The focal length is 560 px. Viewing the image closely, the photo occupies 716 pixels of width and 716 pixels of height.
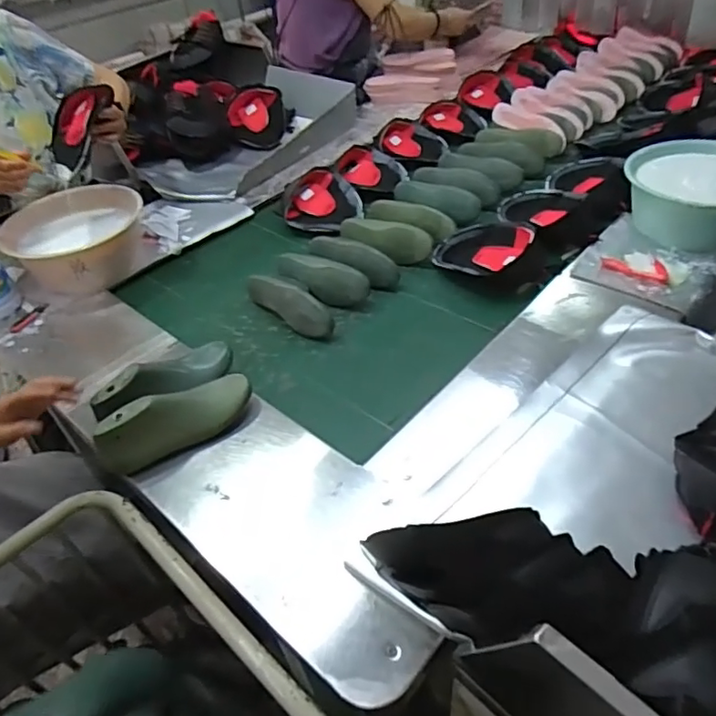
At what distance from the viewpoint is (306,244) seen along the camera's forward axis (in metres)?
1.377

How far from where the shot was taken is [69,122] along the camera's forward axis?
1.185 metres

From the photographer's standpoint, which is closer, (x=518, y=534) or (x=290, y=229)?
(x=518, y=534)

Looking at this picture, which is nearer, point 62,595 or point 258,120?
point 62,595

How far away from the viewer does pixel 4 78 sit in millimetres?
1240

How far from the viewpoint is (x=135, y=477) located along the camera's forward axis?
877 mm

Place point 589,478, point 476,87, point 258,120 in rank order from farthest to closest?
point 476,87 > point 258,120 > point 589,478

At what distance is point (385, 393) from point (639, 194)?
751 mm

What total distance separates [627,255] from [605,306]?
0.613ft

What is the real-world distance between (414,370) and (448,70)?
4.594 ft

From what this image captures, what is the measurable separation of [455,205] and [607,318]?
50.5cm

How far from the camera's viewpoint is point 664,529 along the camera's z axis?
71.3cm

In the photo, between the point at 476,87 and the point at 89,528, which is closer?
the point at 89,528

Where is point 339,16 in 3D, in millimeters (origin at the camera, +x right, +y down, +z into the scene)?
(-59, -1085, 1796)

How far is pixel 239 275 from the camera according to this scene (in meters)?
1.331

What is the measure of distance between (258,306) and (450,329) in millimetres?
419

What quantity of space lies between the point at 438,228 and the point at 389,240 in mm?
119

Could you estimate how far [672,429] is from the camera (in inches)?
32.93

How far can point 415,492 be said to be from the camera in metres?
0.818

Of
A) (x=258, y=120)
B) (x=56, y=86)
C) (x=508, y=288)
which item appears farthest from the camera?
(x=258, y=120)

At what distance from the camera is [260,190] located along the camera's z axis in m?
1.544

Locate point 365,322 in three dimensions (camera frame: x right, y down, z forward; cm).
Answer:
(1.6, -7.3, 114.8)

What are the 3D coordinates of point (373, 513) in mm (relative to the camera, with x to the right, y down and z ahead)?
(21, 219, 795)
